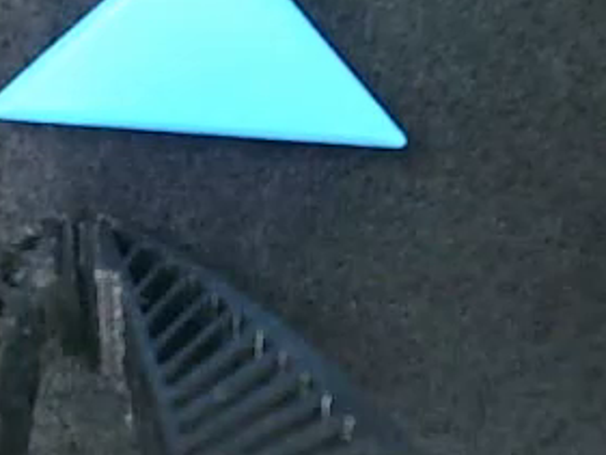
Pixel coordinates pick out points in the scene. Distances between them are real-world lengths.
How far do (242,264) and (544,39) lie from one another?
0.045 m

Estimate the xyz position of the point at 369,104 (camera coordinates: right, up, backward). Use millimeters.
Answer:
(8, 14, -111)

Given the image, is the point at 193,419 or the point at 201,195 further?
the point at 201,195

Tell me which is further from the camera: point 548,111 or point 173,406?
point 548,111

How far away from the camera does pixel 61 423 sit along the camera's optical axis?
130 millimetres

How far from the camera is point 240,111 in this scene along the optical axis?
109mm

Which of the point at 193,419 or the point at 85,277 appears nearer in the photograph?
the point at 193,419

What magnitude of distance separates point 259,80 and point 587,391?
0.061m

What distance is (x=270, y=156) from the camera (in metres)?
0.120

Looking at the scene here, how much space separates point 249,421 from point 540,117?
0.176 ft

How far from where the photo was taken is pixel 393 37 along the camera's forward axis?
0.385 ft

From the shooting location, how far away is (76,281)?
0.386 ft

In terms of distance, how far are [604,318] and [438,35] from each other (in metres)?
0.042

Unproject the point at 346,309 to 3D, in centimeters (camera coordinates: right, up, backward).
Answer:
(0.5, -1.0, -12.8)

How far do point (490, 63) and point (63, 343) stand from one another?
0.207 ft

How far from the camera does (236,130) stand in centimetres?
11.0

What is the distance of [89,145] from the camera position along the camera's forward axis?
0.384ft

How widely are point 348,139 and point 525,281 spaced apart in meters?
0.032

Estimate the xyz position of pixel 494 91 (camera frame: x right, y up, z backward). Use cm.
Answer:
(2.3, 1.6, -12.1)

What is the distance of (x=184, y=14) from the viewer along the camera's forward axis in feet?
0.342

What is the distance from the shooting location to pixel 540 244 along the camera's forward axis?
0.128 metres
